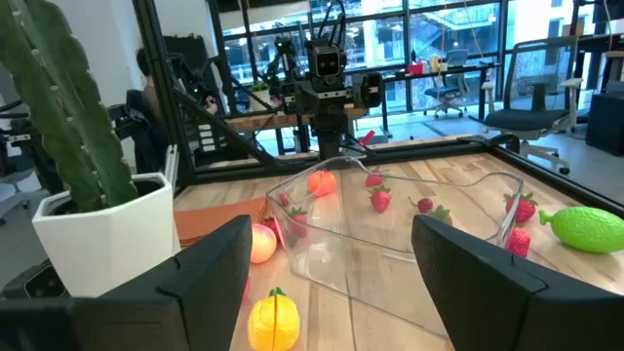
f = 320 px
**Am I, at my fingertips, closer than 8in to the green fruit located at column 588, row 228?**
No

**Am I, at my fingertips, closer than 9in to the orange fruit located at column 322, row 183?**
No

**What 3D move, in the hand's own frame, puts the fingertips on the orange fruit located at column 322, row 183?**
0.3in to the right / 5.3in down / 14.7in forward

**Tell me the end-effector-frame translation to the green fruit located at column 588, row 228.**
12.0in to the right / 5.0in down / 8.6in forward

